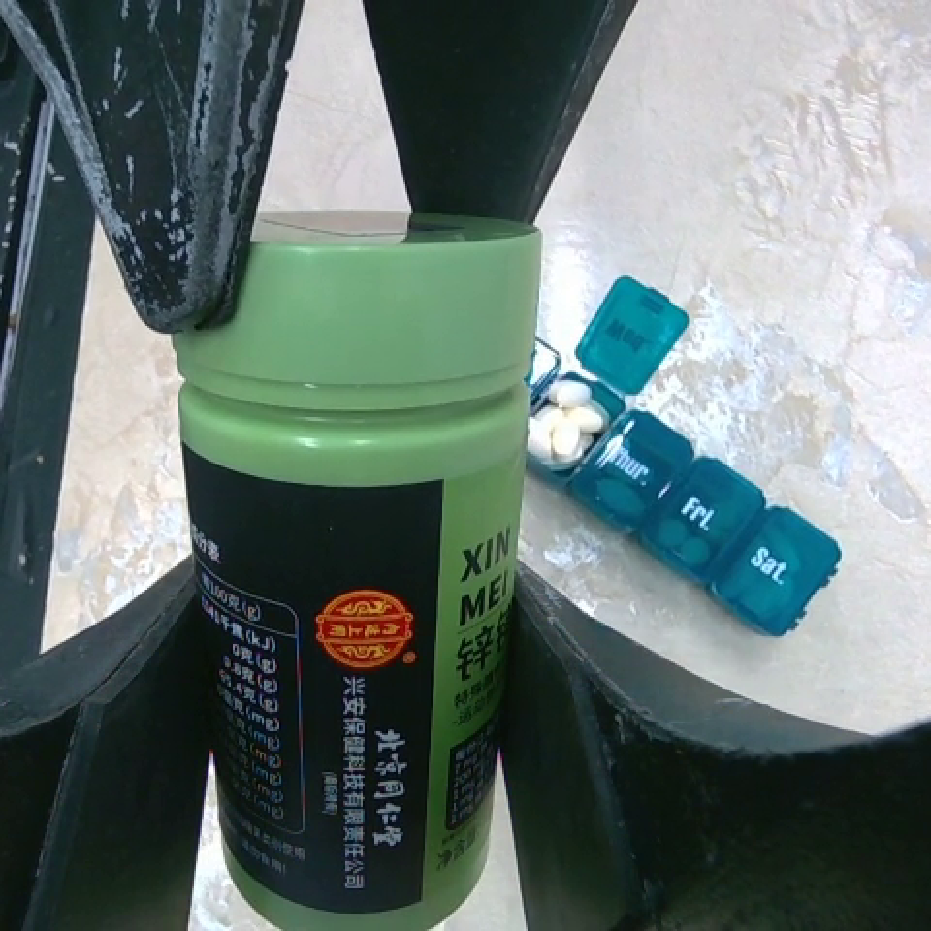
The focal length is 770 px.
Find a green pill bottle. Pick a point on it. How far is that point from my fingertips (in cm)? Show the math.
Where the fingertips would meet: at (357, 569), depth ≈ 14.9 cm
Green pill bottle: at (355, 406), depth ≈ 8.8 cm
Forward = object depth - fingertip depth = 8.8 - 14.9 = -6.1 cm
Right of the fingertips ≈ 0.0 cm
Down from the fingertips ≈ -2.6 cm
Straight-line distance = √(forward² + right² + down²) = √((-6.1)² + 0.0² + (-2.6)²) = 6.6 cm
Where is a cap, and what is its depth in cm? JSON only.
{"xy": [369, 311], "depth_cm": 8.4}
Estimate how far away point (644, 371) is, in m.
0.27
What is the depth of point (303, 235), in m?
0.09
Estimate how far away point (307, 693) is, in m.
0.10
